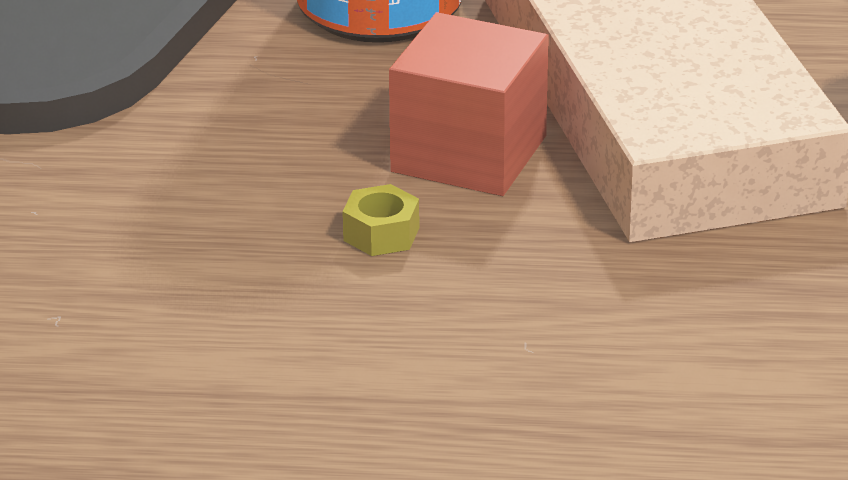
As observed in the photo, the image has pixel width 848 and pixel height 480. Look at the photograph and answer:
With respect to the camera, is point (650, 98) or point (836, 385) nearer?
point (836, 385)

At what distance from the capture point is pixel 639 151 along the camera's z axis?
0.762 metres

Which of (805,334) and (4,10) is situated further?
(4,10)

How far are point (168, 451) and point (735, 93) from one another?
0.202 meters

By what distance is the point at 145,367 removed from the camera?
726mm

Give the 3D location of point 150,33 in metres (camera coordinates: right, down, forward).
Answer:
(-0.084, -0.064, 0.851)

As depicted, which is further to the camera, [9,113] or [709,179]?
[9,113]

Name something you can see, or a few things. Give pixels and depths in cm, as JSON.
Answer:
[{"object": "block", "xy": [468, 103], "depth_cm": 78.0}]

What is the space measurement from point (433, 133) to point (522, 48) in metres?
0.036

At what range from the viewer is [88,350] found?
2.403 feet

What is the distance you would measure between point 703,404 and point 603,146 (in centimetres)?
10.1

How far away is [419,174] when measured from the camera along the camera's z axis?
2.625ft

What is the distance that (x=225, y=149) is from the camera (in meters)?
0.815

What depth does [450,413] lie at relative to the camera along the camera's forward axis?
27.90 inches

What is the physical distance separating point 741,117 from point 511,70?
6.6cm

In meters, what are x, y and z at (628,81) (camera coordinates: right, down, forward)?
(0.059, -0.046, 0.793)

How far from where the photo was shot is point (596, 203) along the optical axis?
790 millimetres

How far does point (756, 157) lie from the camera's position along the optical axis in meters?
0.767
